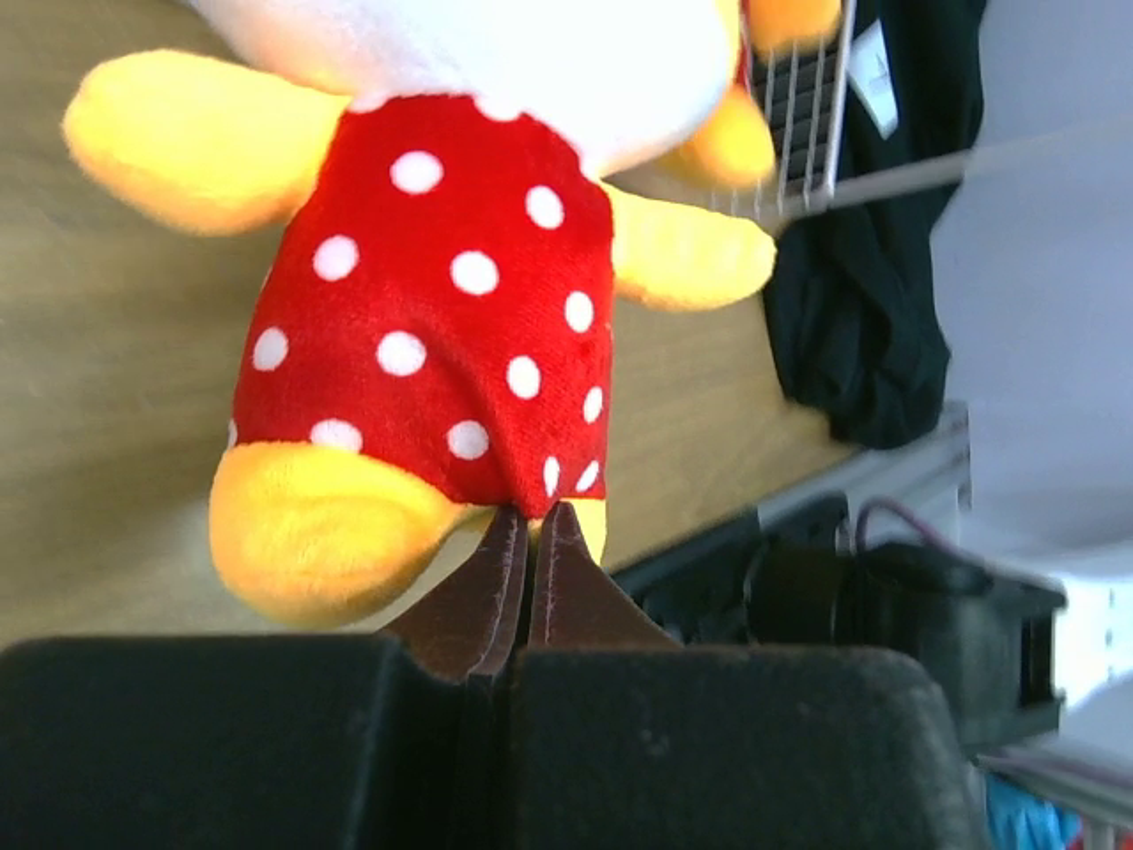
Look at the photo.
A grasp on the red dotted outfit at (431, 337) requires a jaw opening of about 66 millimetres.
Between the stuffed toy at (431, 142) and the red dotted outfit at (431, 337), the distance is 35 millimetres.
The red dotted outfit at (431, 337) has a depth from the camera of 118 millimetres.
The distance from the camera to the stuffed toy at (431, 142) is 122 millimetres.
